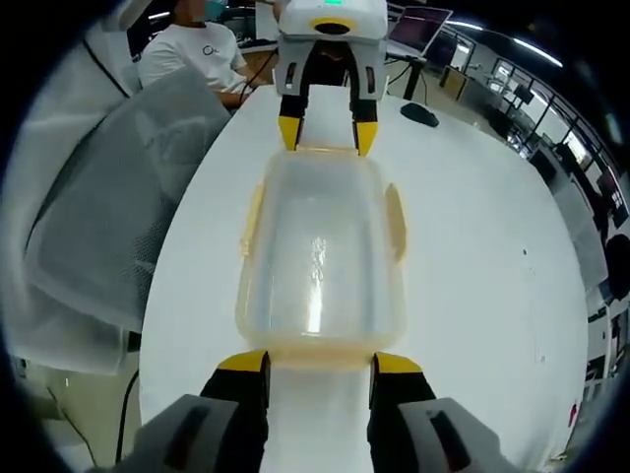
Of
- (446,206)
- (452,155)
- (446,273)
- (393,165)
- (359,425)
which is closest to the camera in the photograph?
(359,425)

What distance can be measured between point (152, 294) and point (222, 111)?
14.92 inches

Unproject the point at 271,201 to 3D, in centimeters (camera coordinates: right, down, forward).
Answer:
(-5.4, -6.0, 24.0)

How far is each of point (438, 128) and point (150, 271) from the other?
65.5cm

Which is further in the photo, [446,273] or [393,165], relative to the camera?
[393,165]

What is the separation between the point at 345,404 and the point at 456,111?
405.4cm

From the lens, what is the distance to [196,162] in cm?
29.7

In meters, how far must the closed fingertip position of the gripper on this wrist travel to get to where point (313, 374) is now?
0.070

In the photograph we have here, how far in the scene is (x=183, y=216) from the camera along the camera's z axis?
9.09 inches

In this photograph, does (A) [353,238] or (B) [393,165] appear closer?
(A) [353,238]

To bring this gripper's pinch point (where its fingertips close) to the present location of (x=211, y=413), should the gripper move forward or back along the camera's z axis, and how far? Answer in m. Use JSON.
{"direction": "back", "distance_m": 0.085}

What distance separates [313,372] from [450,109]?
3.914 meters

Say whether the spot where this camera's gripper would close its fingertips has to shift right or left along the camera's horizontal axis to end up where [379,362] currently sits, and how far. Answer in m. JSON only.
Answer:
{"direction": "right", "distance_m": 0.020}

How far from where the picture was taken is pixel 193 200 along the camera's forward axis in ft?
0.795

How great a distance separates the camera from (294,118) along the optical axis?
167mm

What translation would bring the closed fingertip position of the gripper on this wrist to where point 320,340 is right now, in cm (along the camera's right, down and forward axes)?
(-0.8, 2.4, 4.6)

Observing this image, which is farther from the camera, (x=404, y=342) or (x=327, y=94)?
(x=327, y=94)

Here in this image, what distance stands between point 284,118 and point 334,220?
12.4cm

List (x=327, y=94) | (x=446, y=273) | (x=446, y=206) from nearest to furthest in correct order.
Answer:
(x=446, y=273)
(x=446, y=206)
(x=327, y=94)

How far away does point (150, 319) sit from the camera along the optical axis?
0.170 meters

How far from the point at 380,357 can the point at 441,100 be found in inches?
168.32

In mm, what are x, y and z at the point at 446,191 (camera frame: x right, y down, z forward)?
(213, -98, 280)

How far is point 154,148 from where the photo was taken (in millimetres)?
215

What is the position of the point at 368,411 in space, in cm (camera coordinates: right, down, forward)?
(5.0, 15.2, 14.9)

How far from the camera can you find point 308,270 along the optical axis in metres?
0.205

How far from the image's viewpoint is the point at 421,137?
350 millimetres

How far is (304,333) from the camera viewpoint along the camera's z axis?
176 mm
